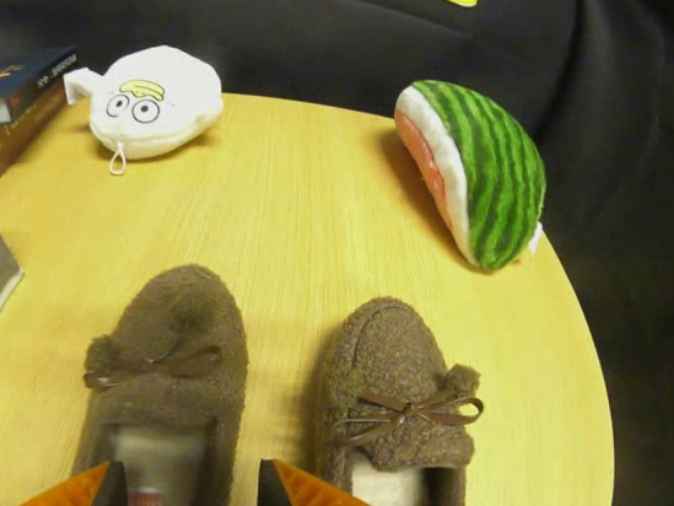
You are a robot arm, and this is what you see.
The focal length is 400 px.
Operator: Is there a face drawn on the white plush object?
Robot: Yes, the white plush object has a face with big round eyes.
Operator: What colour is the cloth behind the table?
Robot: The cloth behind the table is black.
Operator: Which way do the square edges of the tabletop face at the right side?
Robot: The right edge is curved, not square.
Operator: From the wooden table at column 298, row 217, how far is the watermelon-slice plush at column 483, row 168?
Robot: Straight line: 0.189 meters.
